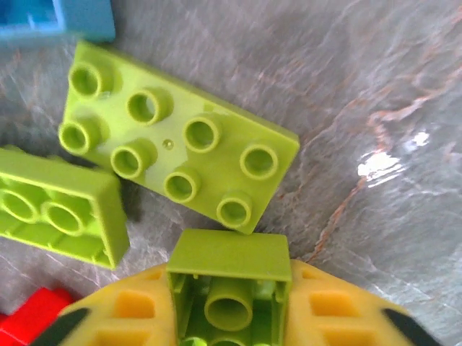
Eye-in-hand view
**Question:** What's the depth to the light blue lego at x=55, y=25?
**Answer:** 5.8cm

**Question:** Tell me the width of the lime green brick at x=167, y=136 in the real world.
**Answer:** 3.2cm

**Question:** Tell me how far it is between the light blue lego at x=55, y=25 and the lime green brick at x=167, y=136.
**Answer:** 3.4cm

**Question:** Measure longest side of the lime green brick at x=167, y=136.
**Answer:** 6.2cm

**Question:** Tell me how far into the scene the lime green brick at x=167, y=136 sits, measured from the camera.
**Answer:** 7.7cm

